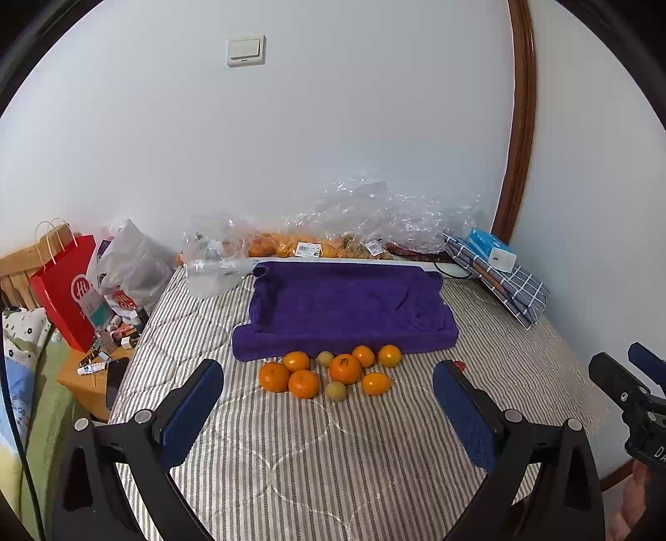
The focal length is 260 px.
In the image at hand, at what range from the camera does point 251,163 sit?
551 millimetres

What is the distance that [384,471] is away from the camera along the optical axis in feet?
0.770

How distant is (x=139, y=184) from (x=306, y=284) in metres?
0.545

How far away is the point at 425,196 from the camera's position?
64.0cm

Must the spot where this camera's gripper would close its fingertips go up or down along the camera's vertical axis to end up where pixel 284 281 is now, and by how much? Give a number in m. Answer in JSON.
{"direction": "up", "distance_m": 0.049}

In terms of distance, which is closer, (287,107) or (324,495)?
(324,495)

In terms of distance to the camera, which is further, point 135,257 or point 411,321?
point 135,257

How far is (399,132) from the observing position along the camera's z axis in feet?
1.802

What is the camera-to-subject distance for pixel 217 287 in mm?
449

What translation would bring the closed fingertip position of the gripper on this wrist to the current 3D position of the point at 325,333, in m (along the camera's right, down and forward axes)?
(-0.005, 0.037, 0.280)

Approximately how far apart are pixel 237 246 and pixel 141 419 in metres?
0.477

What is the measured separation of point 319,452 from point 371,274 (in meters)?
0.371

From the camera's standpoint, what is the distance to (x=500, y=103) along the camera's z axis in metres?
0.486

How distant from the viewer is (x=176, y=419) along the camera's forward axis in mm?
65

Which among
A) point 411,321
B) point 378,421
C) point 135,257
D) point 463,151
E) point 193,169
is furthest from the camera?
point 463,151

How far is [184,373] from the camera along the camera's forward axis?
325mm

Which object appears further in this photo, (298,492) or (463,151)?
(463,151)

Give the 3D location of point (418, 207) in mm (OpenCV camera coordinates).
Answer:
(235, -212, 618)

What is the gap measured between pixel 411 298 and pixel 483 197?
48.7 centimetres

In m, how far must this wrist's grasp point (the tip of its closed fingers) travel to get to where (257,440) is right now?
0.212

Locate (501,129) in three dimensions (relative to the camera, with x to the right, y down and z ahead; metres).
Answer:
(0.530, -0.491, 0.538)

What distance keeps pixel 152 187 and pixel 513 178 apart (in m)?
1.059

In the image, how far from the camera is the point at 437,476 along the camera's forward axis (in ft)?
0.734

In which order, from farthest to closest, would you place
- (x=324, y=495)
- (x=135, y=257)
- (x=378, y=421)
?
(x=135, y=257) > (x=378, y=421) > (x=324, y=495)

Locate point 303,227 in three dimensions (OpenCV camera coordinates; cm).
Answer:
(-6.4, -15.3, 62.2)

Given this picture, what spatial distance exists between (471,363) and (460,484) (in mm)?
212

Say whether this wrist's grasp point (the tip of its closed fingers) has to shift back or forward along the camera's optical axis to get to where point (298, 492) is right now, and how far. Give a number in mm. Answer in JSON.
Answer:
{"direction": "forward", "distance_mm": 81}
